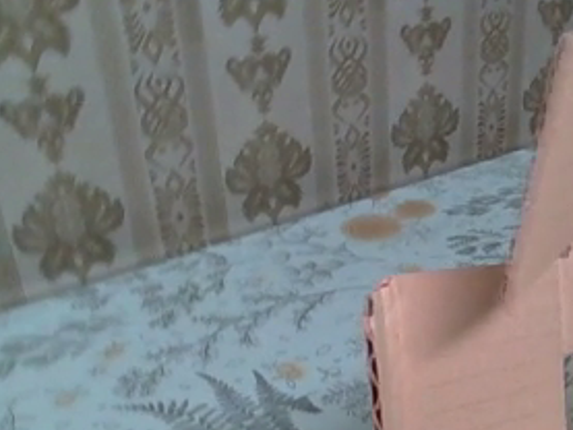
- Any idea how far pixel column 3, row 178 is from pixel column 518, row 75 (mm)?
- They're about 413 millimetres apart.
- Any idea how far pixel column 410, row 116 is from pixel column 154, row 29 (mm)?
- They're about 216 millimetres apart.
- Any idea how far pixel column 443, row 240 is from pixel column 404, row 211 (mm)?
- They're about 51 millimetres apart.
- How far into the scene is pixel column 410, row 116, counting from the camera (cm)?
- That's 62.9 centimetres.
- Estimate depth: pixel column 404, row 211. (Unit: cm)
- The depth is 56.0 centimetres.
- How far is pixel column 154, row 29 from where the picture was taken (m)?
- I'd say 0.507 metres.
